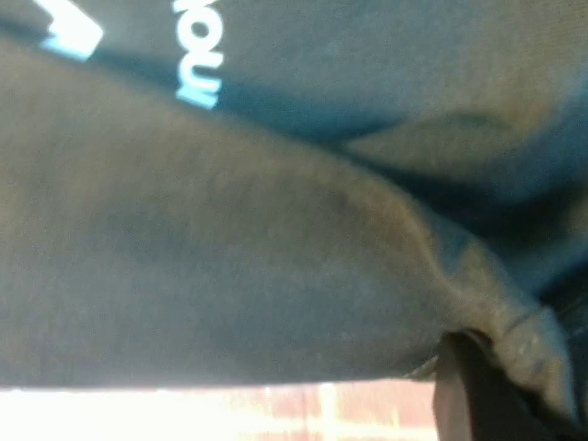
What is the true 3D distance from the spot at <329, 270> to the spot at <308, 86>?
around 4.1 centimeters
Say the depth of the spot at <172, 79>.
around 12.6 centimeters
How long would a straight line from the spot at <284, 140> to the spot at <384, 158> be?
around 2.2 centimeters
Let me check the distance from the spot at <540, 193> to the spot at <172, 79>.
around 8.4 centimeters
